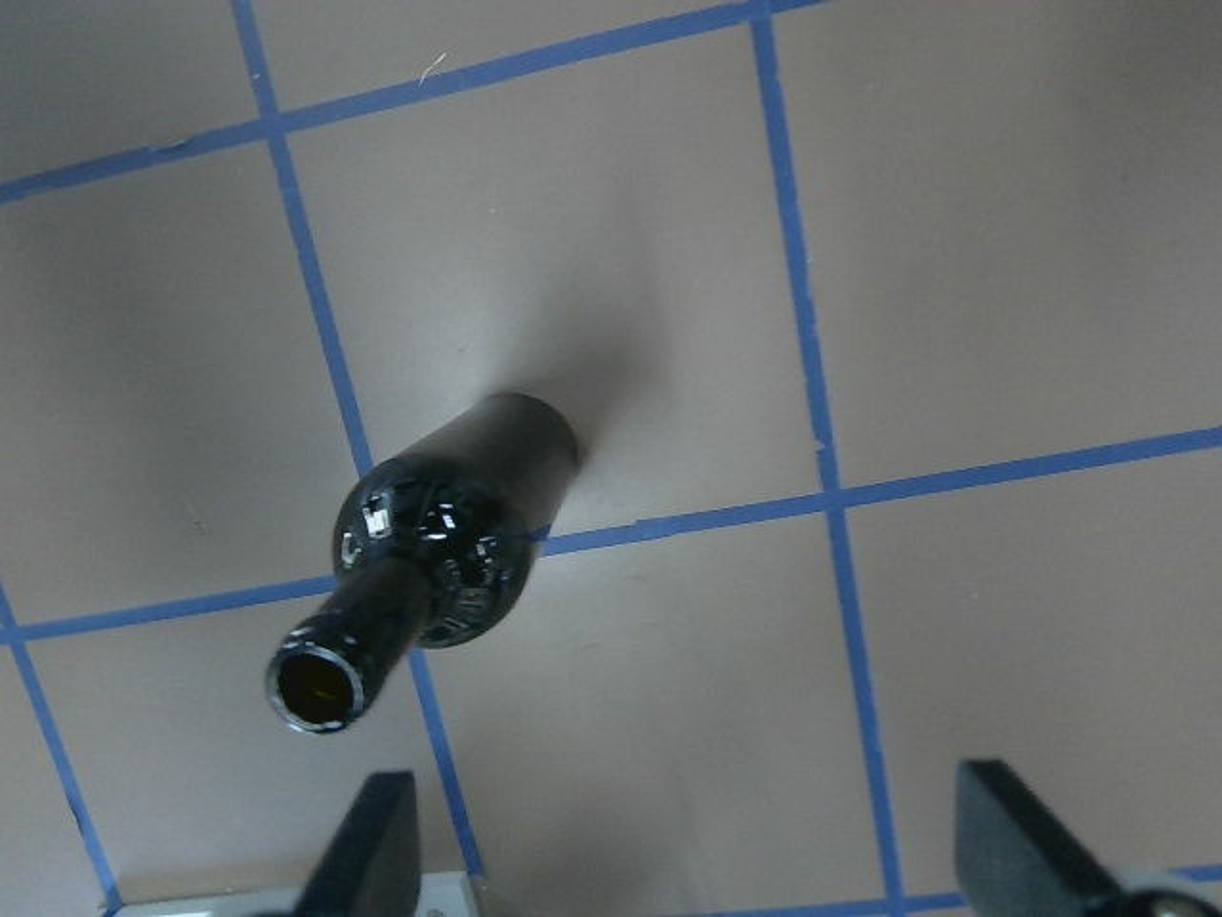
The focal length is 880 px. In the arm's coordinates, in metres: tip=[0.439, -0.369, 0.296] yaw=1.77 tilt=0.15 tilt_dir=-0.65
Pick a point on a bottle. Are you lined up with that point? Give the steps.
Bottle: at (443, 526)
Spot straight below the gripper: (706, 459)
Gap right in the picture: about -0.086 m
Gap up in the picture: about 0.010 m (measured in the arm's xy plane; from this camera angle, the point appears below the landing spot)
Picture right, in the arm's axes = (cos(yaw), sin(yaw)) = (cos(1.77), sin(1.77)) = (-0.198, 0.980)
Picture up, in the arm's axes = (-sin(yaw), cos(yaw)) = (-0.980, -0.198)
Move = gap right * picture right + gap up * picture up = -0.086 * (-0.198, 0.980) + 0.010 * (-0.980, -0.198) = (0.007, -0.086) m
Target = tip + move = (0.439, -0.369) + (0.007, -0.086) = (0.446, -0.455) m
Length of the move = sqrt(0.007^2 + (-0.086)^2) = 0.086 m
Lined up (within 0.02 m)? 0.086 >= 0.02, so no
